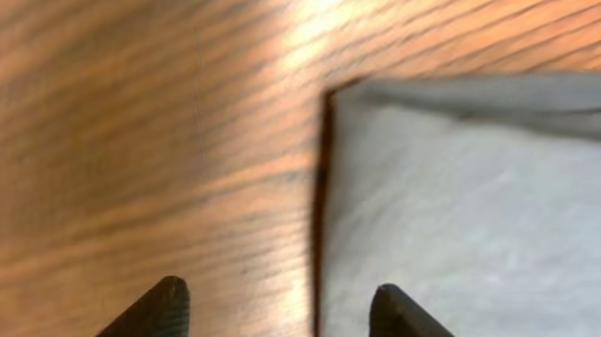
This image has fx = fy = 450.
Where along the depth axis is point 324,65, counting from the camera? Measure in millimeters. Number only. 160
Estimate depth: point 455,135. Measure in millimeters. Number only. 177
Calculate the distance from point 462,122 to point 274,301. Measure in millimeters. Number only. 105
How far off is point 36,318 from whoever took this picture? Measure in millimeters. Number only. 180
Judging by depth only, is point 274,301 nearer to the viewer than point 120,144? No
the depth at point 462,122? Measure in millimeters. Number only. 176
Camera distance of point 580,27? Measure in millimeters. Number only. 169
